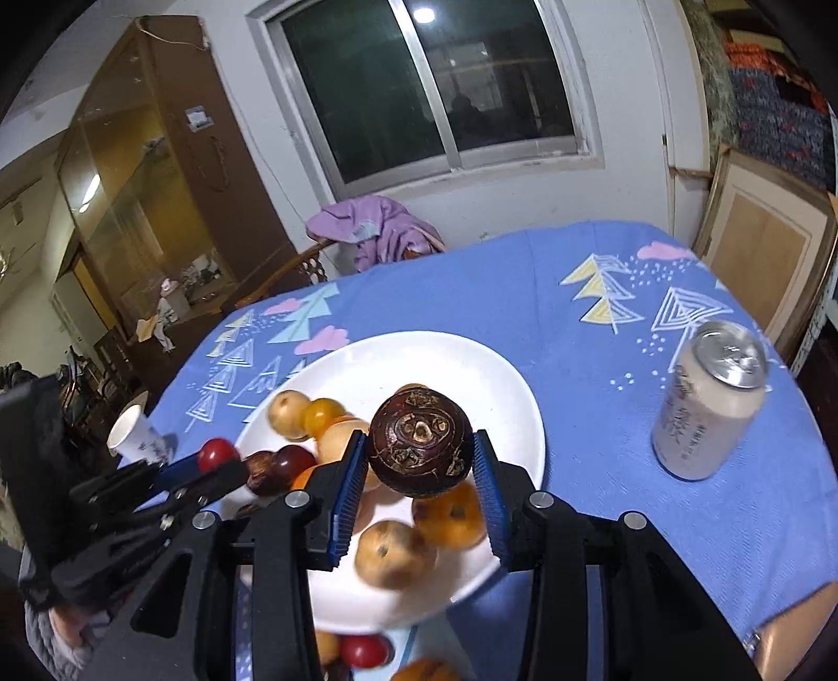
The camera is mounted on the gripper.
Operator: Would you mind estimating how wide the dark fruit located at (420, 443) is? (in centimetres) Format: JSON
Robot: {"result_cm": 3.9}
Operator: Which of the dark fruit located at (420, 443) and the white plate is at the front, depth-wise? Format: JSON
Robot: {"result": "dark fruit"}
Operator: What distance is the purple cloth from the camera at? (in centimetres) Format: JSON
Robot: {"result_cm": 95.4}
